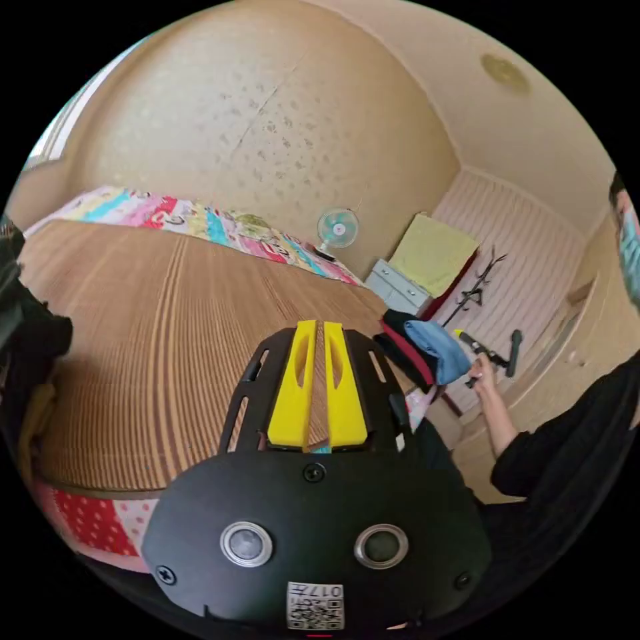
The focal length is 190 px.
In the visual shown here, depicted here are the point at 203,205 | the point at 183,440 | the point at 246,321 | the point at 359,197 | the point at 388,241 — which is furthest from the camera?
the point at 388,241

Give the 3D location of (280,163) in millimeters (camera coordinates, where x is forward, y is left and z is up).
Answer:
(1229, 361, 1392)

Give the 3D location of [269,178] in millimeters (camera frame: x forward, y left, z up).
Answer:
(1283, 454, 1269)

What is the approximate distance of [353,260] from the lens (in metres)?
2.327

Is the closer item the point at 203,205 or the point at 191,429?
the point at 191,429

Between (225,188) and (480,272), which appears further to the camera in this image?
(480,272)

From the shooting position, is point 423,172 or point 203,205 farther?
point 423,172

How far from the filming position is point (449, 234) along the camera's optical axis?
196.7 centimetres

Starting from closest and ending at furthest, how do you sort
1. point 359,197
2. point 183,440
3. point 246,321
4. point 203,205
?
1. point 183,440
2. point 246,321
3. point 203,205
4. point 359,197

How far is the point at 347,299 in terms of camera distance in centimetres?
108.2

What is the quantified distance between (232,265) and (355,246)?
1.879m

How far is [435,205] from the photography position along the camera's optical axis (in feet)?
7.533

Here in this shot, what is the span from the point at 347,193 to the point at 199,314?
198.1 centimetres

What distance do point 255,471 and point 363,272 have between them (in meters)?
2.710

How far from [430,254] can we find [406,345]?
205.8 cm

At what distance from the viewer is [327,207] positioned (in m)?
1.710

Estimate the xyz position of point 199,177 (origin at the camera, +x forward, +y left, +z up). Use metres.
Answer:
(0.992, 0.956, 1.155)

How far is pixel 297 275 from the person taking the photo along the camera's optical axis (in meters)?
0.968

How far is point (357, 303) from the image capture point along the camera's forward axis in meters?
1.103

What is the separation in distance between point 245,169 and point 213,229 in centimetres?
77.3

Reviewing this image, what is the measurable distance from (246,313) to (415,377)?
27.04 inches

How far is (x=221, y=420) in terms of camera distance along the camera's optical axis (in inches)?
9.12

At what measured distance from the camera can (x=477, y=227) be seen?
1.912 m
